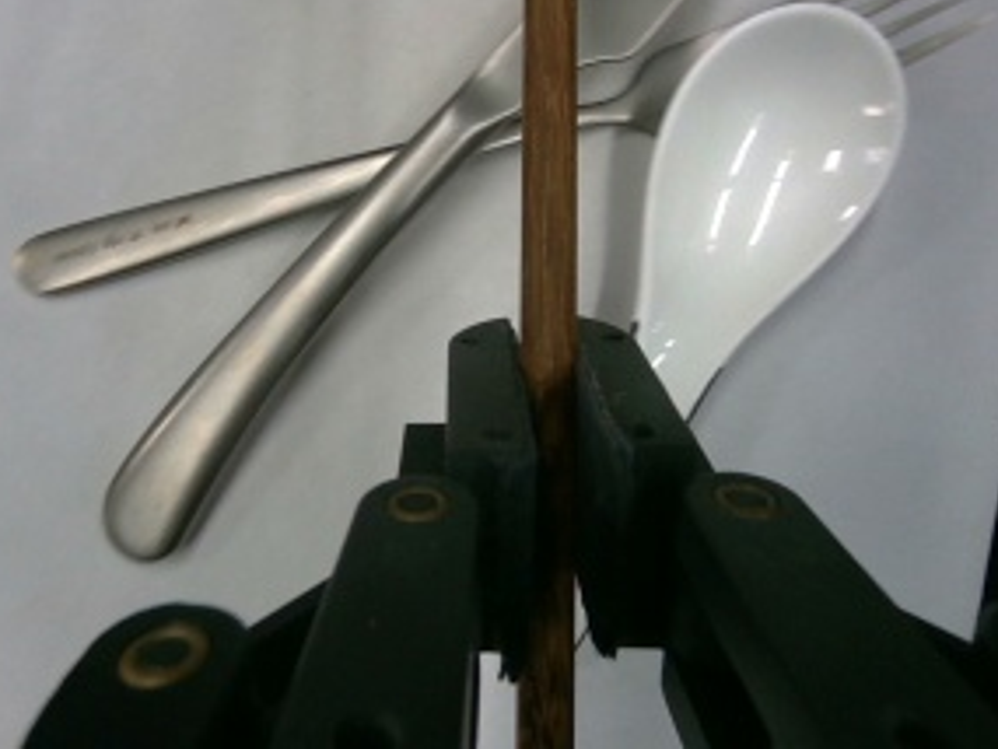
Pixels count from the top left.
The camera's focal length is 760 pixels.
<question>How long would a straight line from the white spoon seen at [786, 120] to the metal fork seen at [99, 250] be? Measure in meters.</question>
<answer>In the real scene, the white spoon seen at [786, 120] and the metal fork seen at [99, 250] are separated by 0.138 meters, point to point.</answer>
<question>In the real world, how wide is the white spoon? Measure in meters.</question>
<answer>Measured across, the white spoon comes to 0.040 meters.</answer>
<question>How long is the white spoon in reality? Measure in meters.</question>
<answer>A ruler laid along the white spoon would read about 0.064 meters.</answer>
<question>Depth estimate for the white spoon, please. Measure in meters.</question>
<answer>Along the camera's viewing axis, the white spoon is 0.142 meters out.</answer>
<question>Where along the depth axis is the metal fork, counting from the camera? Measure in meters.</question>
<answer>The metal fork lies at roughly 0.156 meters from the camera.</answer>
